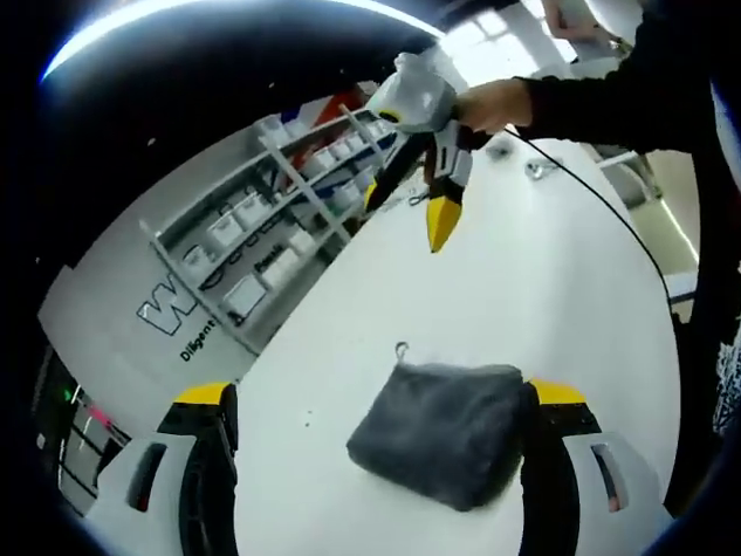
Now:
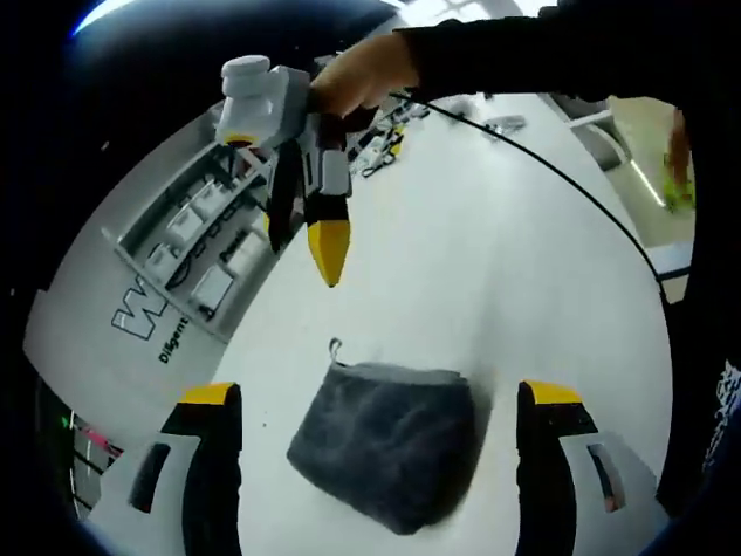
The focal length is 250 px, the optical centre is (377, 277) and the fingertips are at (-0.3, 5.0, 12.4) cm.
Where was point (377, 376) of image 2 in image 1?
[442, 372]
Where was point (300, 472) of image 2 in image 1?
[357, 460]
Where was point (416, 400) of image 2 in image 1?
[478, 392]
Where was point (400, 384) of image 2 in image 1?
[464, 378]
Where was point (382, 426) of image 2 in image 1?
[447, 414]
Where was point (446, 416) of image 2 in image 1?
[504, 403]
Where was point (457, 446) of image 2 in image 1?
[511, 432]
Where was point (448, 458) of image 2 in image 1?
[504, 439]
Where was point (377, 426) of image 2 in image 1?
[442, 415]
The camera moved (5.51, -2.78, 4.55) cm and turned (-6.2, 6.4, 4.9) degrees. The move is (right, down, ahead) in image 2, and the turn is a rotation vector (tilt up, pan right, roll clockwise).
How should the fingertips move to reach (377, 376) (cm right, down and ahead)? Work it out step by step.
In image 1: (442, 372)
Lens distortion: too large to triangulate
Depth by eye ≈ 25.5 cm
Right of the camera ≈ 0.0 cm
Down from the camera ≈ 10.6 cm
From the fingertips = (right, down, depth) − fingertips = (0.0, 10.6, 25.5) − (-0.3, 5.0, 12.4) = (0.3, 5.6, 13.1) cm
Between the fingers? no
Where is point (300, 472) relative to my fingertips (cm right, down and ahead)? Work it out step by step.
In image 1: (357, 460)
Lens distortion: too large to triangulate
Depth by eye ≈ 21.9 cm
Right of the camera ≈ -9.2 cm
Down from the camera ≈ 23.1 cm
From the fingertips = (right, down, depth) − fingertips = (-9.2, 23.1, 21.9) − (-0.3, 5.0, 12.4) = (-8.9, 18.1, 9.5) cm
Between the fingers? no
